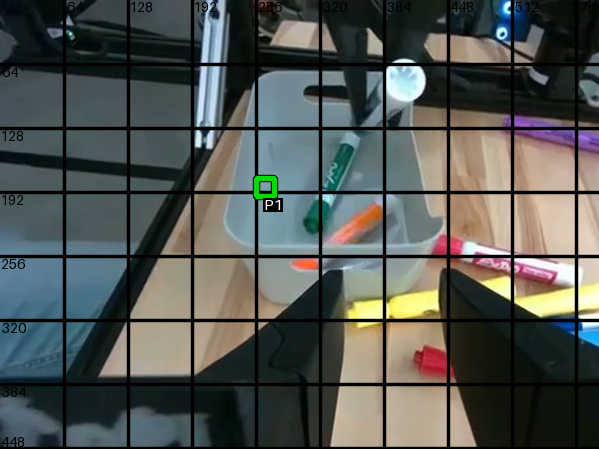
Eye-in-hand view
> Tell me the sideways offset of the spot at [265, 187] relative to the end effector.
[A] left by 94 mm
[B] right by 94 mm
A
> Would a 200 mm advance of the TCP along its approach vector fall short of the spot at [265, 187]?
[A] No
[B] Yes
B
